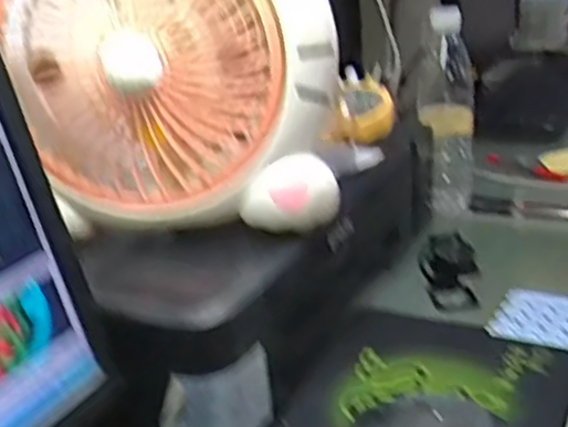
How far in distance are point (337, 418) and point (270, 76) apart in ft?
0.80

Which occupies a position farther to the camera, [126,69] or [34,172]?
[126,69]

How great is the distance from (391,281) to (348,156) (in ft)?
0.44

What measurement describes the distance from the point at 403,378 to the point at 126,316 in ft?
0.75

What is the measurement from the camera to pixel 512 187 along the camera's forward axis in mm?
983

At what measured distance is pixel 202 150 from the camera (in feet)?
1.71

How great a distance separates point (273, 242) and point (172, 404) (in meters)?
0.14

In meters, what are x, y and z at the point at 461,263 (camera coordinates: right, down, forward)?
(0.158, 0.045, 0.653)

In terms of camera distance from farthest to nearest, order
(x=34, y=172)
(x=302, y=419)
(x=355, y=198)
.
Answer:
(x=355, y=198) > (x=302, y=419) > (x=34, y=172)

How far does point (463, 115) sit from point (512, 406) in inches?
16.36

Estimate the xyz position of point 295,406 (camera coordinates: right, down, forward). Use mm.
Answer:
(9, 144, 547)

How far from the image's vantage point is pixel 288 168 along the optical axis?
52.6 cm

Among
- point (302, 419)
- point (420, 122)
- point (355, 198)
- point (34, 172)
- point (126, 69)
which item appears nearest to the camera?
point (34, 172)

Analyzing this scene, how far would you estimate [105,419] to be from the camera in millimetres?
509

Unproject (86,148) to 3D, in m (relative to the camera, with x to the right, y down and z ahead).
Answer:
(-0.147, -0.048, 0.574)

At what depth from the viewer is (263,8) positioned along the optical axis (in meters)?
0.49

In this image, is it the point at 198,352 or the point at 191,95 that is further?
the point at 191,95

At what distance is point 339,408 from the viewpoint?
1.770 ft

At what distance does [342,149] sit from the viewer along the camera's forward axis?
657 millimetres

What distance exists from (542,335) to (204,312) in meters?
0.30

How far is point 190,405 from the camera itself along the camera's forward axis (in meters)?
0.48

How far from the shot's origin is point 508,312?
0.65 metres

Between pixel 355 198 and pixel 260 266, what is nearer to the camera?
pixel 260 266
